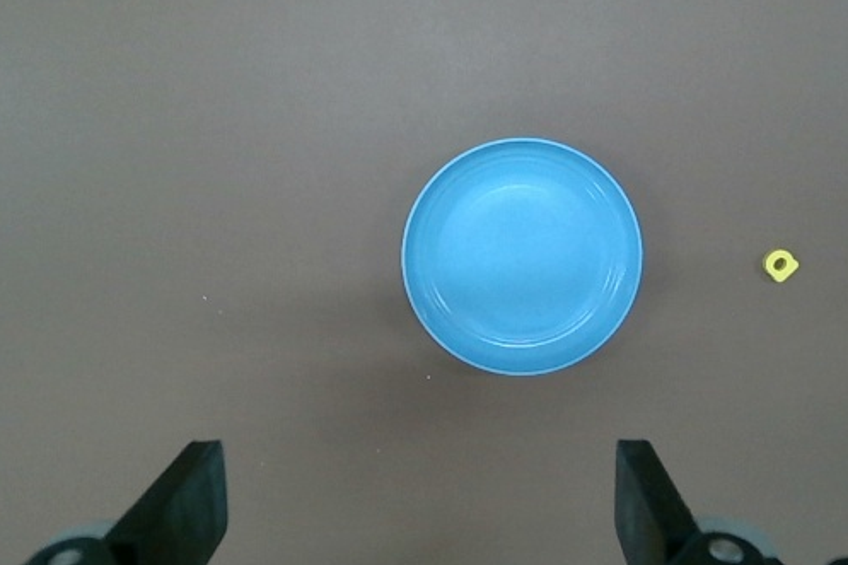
Measured against the claw, the blue plate at column 521, row 244 lies right.
Looking through the camera, the blue plate at column 521, row 244 is about 558 mm away.
